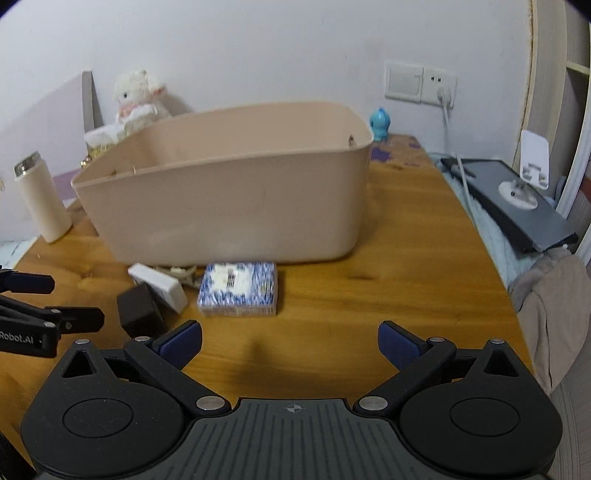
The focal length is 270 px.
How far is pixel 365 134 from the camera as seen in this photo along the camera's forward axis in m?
0.227

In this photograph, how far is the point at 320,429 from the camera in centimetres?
4.9

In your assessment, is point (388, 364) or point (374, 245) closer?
point (388, 364)

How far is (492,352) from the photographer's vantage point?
0.072 m

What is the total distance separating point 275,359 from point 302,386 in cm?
3.0

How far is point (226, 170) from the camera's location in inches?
7.12

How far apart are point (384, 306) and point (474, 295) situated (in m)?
0.096

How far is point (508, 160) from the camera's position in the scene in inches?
21.82

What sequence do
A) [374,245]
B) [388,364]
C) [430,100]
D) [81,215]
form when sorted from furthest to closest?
[430,100]
[81,215]
[374,245]
[388,364]

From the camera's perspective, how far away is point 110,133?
17.47 inches

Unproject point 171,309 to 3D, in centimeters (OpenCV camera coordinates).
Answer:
(-11.5, 4.6, 23.1)

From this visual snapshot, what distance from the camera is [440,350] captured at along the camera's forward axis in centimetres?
8.1

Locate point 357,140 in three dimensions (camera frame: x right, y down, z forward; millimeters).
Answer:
(64, -126, 269)

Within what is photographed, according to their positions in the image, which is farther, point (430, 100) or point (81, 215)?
point (430, 100)

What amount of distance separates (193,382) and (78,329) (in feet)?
0.481

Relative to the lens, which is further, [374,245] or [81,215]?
[81,215]

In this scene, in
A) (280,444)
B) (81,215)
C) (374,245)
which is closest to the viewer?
(280,444)

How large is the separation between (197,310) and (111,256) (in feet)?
0.554

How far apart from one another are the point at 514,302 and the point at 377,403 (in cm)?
41.2

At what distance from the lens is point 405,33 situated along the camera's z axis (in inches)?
16.06

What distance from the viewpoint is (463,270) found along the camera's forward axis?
248 millimetres

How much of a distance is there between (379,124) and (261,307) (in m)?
0.469

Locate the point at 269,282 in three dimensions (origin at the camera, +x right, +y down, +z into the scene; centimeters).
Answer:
(-2.3, 1.9, 22.3)
